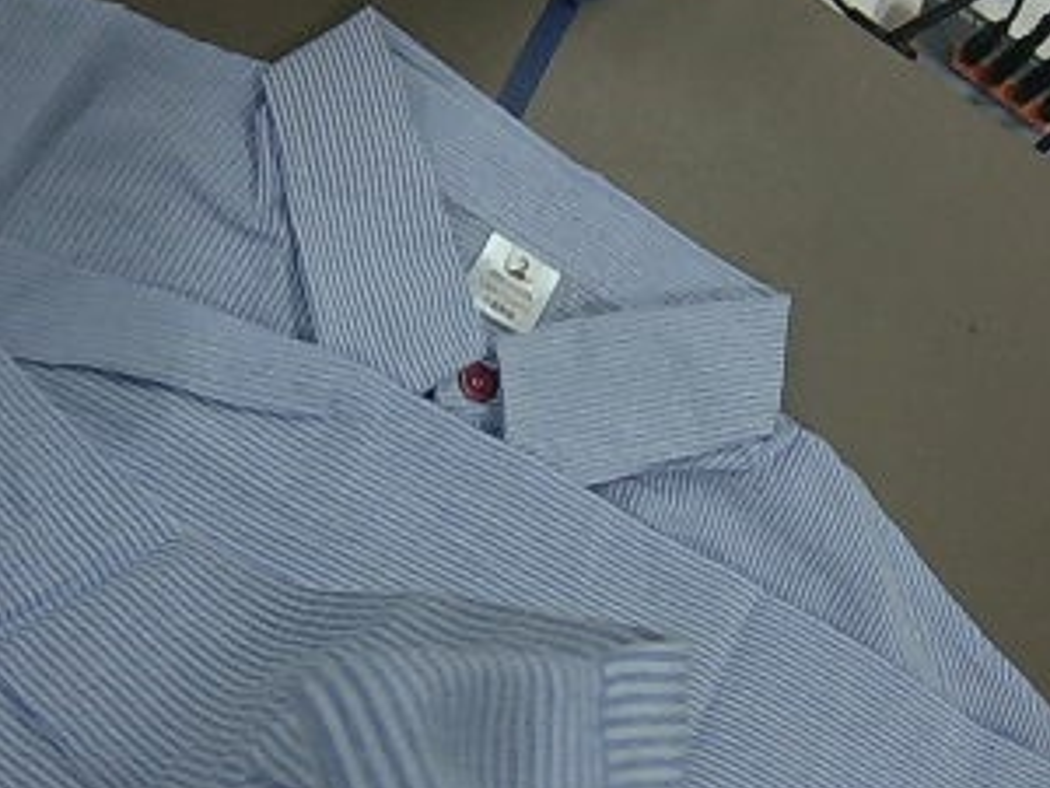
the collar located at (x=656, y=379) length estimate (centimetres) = 17.2
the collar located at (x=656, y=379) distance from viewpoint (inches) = 19.9
